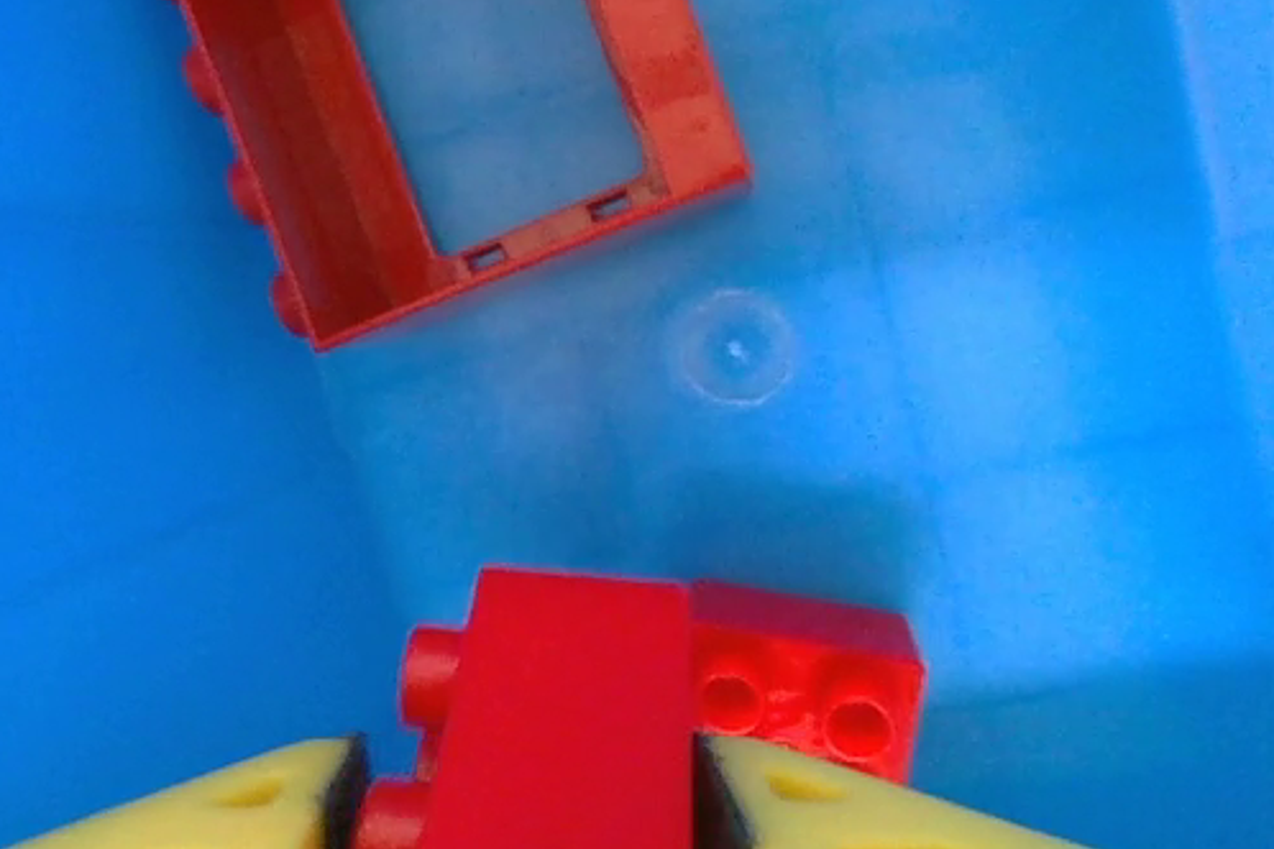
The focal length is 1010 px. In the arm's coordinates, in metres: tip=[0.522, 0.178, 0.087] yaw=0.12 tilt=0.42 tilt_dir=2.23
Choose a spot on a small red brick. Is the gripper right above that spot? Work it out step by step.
Small red brick: at (802, 678)
Where the gripper would land: (523, 791)
Gap right in the image ≈ 0.027 m
Gap up in the image ≈ -0.005 m (measured parallel to the ground, though from here the point appears above the landing spot)
Image right, in the arm's axes = (cos(yaw), sin(yaw)) = (cos(0.12), sin(0.12)) = (0.993, 0.120)
Image up, in the arm's axes = (-sin(yaw), cos(yaw)) = (-0.120, 0.993)
Move = gap right * image right + gap up * image up = 0.027 * (0.993, 0.120) + (-0.005) * (-0.120, 0.993) = (0.027, -0.002) m
Target = tip + move = (0.522, 0.178) + (0.027, -0.002) = (0.549, 0.176) m
Distance to move = sqrt(0.027^2 + (-0.002)^2) = 0.027 m
Lined up (within 0.02 m)? 0.027 >= 0.02, so no
